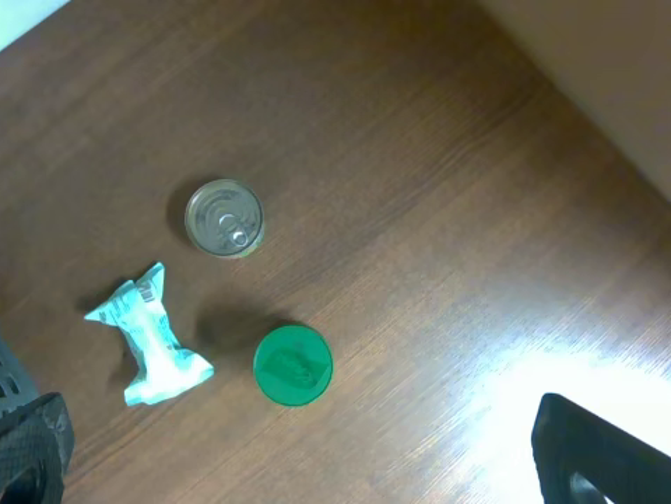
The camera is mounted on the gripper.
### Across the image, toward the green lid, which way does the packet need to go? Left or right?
right

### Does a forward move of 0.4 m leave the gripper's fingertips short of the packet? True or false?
false

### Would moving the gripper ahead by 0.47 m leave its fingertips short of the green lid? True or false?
false

